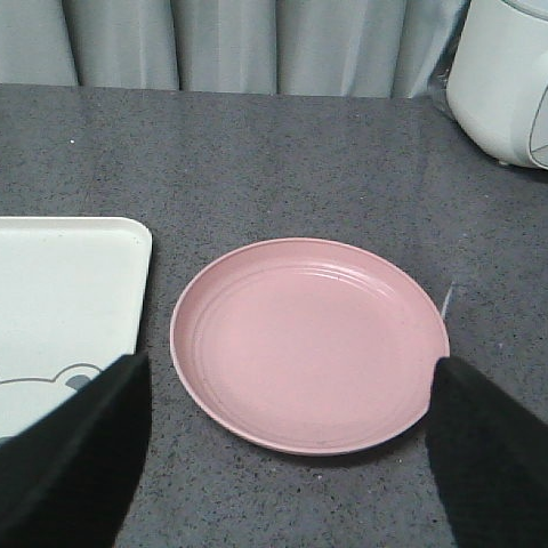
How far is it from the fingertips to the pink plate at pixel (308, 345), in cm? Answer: About 30.4cm.
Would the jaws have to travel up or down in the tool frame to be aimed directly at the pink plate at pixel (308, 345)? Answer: Down.
